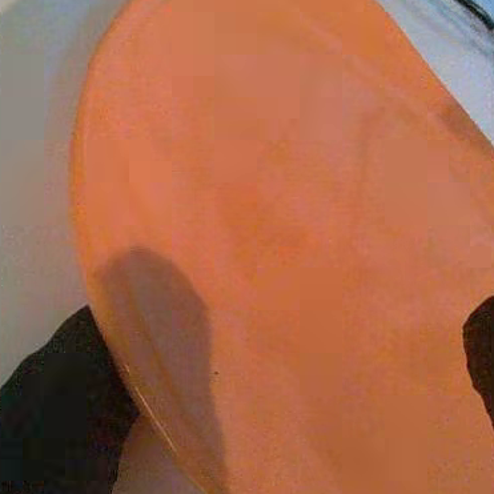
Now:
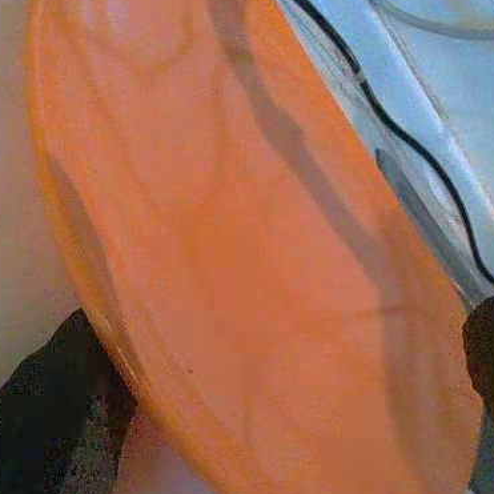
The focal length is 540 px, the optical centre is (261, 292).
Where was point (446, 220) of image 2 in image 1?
out of view
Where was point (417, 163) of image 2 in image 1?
out of view
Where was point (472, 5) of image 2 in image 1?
out of view
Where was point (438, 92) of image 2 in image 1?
out of view
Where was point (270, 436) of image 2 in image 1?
out of view
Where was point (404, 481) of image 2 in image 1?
out of view
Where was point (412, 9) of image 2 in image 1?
out of view
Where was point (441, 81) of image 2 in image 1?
out of view
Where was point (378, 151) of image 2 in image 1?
out of view
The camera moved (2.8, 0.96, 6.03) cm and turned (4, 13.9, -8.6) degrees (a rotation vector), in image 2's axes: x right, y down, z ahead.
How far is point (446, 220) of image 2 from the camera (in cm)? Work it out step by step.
Same point in image 1: out of view, so can't triangulate
Estimated depth ≈ 45.1 cm
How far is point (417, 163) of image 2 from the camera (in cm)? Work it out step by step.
Same point in image 1: out of view, so can't triangulate
Estimated depth ≈ 44.2 cm
